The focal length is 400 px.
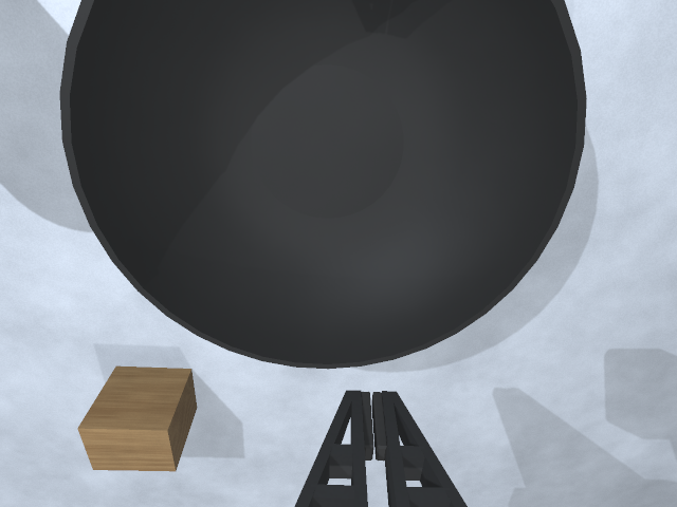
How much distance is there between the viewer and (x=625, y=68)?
0.602ft

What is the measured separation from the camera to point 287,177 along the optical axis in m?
0.200

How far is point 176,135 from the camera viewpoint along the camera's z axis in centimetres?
17.5

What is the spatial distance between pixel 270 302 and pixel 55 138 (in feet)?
0.428

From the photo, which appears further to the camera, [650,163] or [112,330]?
[112,330]

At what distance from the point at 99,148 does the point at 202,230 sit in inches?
2.30

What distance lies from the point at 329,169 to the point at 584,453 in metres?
0.323

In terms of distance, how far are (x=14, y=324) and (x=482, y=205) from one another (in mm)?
283

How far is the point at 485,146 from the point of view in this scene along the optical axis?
17.9 cm

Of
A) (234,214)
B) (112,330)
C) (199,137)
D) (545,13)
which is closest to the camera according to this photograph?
(545,13)

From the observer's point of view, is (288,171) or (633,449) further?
(633,449)

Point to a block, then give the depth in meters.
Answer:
[140,419], 0.231 meters

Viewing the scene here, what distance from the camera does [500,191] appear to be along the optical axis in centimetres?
18.0

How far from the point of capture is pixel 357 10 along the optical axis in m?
0.160

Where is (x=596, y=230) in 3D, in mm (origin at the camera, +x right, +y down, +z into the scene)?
(147, -13, 225)

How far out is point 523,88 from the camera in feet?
0.506

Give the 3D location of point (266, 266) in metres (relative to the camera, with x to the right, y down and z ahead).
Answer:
(-0.038, 0.007, 0.210)

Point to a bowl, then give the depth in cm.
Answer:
(323, 163), 19.7 cm

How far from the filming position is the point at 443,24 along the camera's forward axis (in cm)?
15.6
